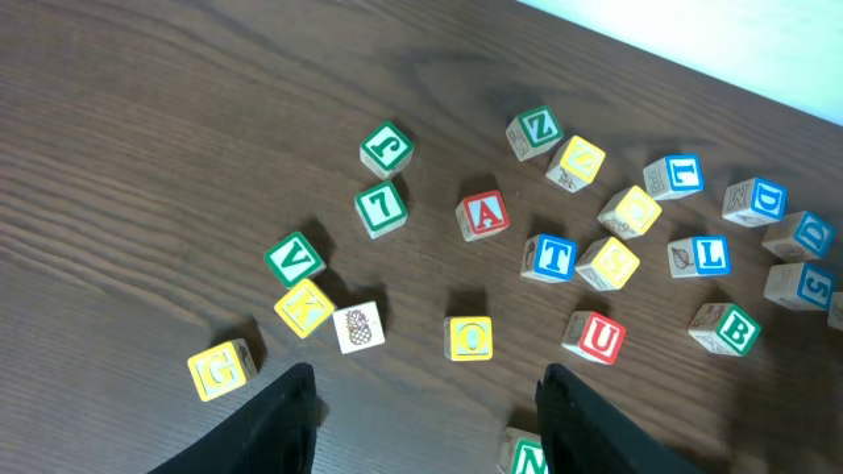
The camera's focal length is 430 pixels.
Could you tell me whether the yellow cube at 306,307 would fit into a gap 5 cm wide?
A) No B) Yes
B

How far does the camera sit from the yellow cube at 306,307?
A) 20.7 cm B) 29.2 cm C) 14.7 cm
B

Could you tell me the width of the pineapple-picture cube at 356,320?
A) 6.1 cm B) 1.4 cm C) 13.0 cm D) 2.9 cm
D

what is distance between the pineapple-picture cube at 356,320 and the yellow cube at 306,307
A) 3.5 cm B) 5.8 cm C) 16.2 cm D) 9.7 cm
A

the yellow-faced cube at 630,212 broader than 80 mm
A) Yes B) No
B

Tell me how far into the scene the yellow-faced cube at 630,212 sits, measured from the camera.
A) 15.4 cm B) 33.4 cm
B

